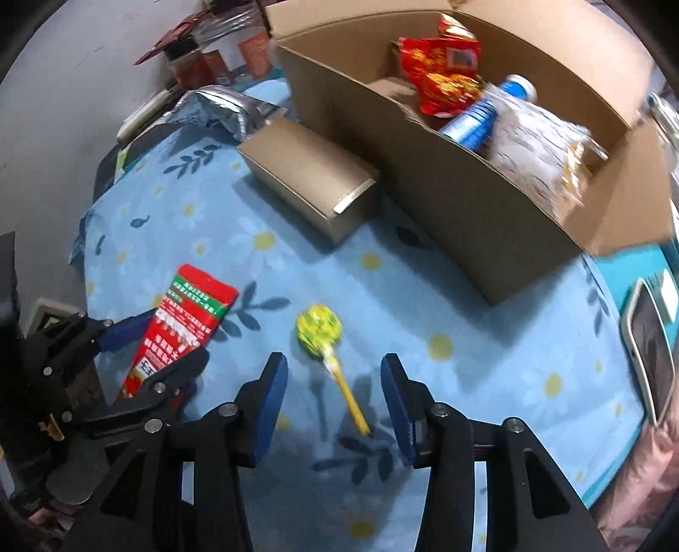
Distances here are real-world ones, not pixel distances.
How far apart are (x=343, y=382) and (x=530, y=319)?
4.98 inches

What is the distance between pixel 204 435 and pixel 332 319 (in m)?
0.091

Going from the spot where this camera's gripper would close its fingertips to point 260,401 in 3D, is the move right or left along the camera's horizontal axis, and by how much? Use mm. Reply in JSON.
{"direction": "left", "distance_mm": 26}

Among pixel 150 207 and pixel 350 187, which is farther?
pixel 150 207

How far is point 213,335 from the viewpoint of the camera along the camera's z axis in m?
0.158

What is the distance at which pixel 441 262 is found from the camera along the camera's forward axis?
154 mm

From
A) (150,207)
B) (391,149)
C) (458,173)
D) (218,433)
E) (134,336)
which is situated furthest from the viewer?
(150,207)

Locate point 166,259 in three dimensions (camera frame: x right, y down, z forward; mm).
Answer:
(-136, -24, 179)

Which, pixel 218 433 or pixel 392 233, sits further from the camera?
pixel 392 233

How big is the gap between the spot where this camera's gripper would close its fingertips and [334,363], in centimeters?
0.9

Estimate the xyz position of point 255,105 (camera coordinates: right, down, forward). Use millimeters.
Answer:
(-73, -171, 190)

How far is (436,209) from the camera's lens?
12.7 cm

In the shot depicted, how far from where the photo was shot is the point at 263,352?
0.151 metres

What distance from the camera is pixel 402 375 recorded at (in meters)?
0.097

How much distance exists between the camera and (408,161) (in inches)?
4.51

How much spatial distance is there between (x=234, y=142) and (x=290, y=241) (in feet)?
0.442

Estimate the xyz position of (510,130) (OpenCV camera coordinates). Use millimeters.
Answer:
(113, -103, 116)

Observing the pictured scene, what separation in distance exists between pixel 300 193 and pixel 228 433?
0.398ft

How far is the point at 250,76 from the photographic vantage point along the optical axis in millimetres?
219

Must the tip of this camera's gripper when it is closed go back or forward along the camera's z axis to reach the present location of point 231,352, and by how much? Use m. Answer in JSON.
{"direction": "forward", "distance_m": 0.024}

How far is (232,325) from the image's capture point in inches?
6.24

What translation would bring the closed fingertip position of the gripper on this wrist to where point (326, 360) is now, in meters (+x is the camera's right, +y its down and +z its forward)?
(-0.005, 0.002, 0.009)

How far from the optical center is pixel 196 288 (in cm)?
16.0

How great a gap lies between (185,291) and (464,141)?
221 mm

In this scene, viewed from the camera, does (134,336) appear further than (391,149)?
Yes

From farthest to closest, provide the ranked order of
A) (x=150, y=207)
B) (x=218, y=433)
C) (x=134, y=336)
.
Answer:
(x=150, y=207)
(x=134, y=336)
(x=218, y=433)

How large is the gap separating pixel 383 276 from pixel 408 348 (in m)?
0.045
